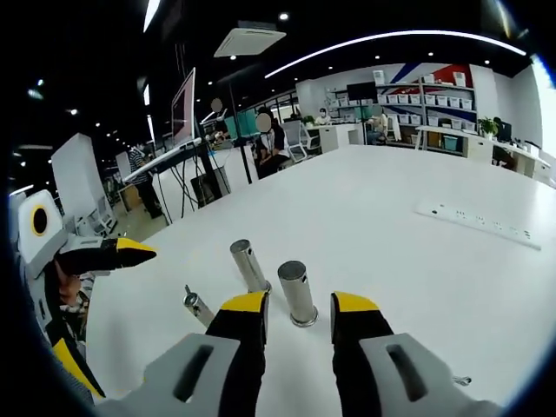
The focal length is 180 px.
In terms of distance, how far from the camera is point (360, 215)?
0.285m

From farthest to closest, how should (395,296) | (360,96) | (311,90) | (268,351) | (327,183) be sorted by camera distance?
1. (311,90)
2. (360,96)
3. (327,183)
4. (395,296)
5. (268,351)

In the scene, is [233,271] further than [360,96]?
No

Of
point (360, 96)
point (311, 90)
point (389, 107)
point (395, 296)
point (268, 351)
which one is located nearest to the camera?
point (268, 351)

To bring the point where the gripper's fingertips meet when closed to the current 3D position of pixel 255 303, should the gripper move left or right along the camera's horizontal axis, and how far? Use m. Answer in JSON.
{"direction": "left", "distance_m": 0.022}

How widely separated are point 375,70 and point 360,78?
0.602m

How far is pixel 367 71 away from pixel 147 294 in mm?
5978

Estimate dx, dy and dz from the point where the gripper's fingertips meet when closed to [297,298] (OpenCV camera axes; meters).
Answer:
(0.002, 0.001, -0.002)

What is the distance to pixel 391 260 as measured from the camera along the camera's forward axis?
0.186 meters

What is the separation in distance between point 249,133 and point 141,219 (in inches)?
117.41

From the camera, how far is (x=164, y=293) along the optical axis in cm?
19.5

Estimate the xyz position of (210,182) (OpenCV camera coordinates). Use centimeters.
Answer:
(-32.0, -12.1, 69.9)

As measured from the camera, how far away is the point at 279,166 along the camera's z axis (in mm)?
2223

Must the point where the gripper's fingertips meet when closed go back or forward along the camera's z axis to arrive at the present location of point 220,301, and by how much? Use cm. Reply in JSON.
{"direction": "forward", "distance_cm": 5.3}

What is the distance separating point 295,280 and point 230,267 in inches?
5.77

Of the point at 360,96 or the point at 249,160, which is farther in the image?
the point at 360,96

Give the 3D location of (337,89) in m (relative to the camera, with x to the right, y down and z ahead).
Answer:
(1.475, -3.722, 4.550)

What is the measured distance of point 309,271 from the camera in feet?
0.664

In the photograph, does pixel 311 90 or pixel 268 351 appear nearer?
pixel 268 351

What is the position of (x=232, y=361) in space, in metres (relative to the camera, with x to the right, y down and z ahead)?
(-0.019, 0.051, 0.045)

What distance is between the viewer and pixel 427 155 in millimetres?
567

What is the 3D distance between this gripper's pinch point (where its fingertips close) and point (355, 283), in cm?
8.1

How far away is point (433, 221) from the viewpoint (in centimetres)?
22.4

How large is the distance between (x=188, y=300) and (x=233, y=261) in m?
0.133

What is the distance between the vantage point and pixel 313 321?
5.60 inches

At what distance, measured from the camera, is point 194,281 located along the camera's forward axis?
0.702ft

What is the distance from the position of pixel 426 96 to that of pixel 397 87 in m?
0.950
